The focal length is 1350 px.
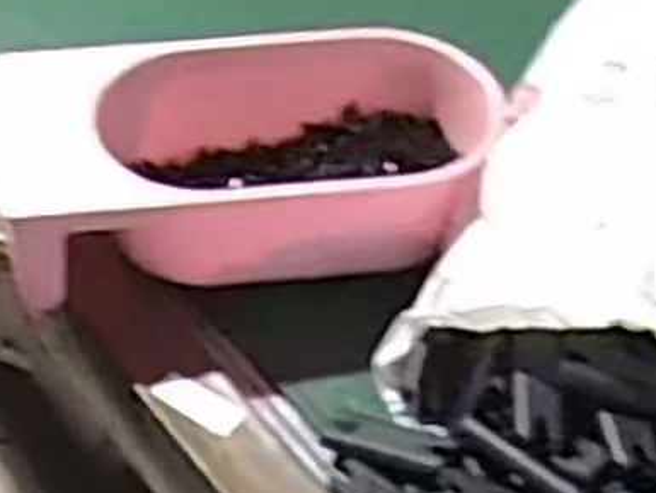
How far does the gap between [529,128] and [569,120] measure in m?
0.023

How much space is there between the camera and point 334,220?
81.0 cm

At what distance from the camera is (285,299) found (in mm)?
825

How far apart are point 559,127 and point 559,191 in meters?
0.046

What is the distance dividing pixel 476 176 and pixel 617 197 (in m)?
0.086

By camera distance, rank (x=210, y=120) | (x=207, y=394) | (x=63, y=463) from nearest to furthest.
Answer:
(x=207, y=394) → (x=210, y=120) → (x=63, y=463)

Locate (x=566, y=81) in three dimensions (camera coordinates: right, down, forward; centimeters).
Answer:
(13.8, -9.6, 81.4)

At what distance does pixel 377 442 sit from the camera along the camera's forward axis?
0.731m

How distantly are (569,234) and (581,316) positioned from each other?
0.078 m

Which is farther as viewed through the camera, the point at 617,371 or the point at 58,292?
the point at 58,292

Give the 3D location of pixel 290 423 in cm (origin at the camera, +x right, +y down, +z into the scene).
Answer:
(-2.1, 9.9, 75.9)

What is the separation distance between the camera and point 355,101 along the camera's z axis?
2.887 feet

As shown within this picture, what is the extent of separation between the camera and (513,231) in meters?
0.751

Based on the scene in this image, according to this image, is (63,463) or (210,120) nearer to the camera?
(210,120)

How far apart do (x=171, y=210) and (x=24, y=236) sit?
0.097 meters

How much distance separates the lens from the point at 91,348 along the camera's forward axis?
2.708ft

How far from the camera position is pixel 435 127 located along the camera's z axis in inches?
34.68

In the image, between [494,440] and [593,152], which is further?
[593,152]

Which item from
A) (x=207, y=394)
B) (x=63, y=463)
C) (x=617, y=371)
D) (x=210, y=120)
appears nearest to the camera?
(x=617, y=371)

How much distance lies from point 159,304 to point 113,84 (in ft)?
0.444

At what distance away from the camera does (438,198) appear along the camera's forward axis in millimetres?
801

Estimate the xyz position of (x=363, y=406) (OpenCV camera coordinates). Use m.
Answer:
(0.020, 0.091, 0.769)

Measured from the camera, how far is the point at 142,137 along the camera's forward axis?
0.878 meters
